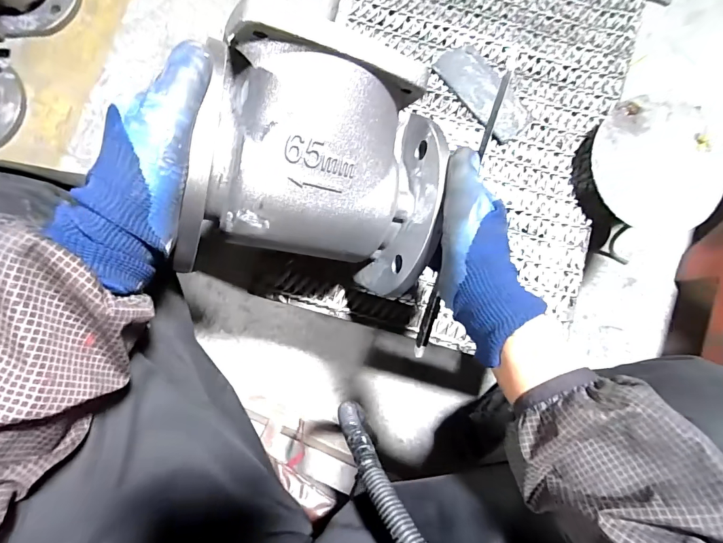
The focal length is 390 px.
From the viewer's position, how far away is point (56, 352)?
0.19 m

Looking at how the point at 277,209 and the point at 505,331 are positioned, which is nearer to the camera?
the point at 505,331

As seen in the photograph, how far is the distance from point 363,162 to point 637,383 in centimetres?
23.4

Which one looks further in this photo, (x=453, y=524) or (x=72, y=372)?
(x=453, y=524)

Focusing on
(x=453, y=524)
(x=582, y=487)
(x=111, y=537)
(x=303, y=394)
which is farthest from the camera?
(x=303, y=394)

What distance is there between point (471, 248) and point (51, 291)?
24.5 cm

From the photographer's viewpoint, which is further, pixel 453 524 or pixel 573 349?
pixel 573 349

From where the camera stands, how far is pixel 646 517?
0.629 feet

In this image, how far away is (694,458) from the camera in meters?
0.20

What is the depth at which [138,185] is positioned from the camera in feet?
0.68

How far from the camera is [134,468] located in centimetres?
26.5

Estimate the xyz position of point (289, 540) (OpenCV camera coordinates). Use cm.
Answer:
(-6.0, 22.4, 32.7)

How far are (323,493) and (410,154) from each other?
369 mm

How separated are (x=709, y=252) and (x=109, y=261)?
0.83 metres

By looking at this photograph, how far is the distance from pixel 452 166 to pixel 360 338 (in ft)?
1.38

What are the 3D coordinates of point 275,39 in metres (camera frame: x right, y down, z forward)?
(-0.057, -0.154, 0.262)

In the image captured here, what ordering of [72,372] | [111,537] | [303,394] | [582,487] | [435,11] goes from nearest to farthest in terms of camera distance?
1. [72,372]
2. [582,487]
3. [111,537]
4. [435,11]
5. [303,394]

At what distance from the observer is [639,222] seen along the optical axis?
686 mm

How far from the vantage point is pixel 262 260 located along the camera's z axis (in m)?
0.46

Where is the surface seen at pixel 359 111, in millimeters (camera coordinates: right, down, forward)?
(-2, -118, 289)

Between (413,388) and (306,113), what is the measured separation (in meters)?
0.52

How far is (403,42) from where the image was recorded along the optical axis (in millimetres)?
510

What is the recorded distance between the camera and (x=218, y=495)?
0.30 metres
